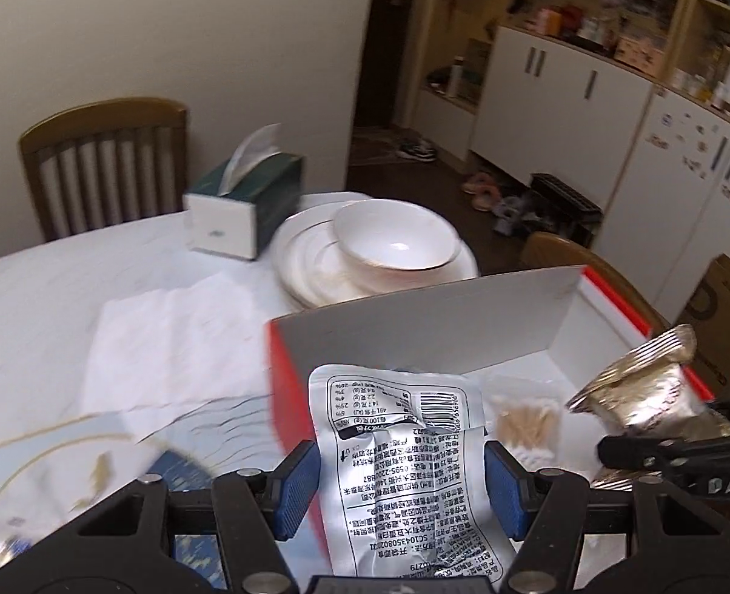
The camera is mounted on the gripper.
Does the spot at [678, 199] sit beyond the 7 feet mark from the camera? No.
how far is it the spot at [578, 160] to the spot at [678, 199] 1.8 feet.
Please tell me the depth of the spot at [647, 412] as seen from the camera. 0.7 feet.
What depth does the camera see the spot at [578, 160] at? 6.2 feet.
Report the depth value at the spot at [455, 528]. 0.5 feet.
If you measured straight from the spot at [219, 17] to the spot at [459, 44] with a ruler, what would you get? 6.8 feet.
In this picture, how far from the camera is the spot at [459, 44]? 8.3 feet.
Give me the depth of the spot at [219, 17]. 3.0 feet.
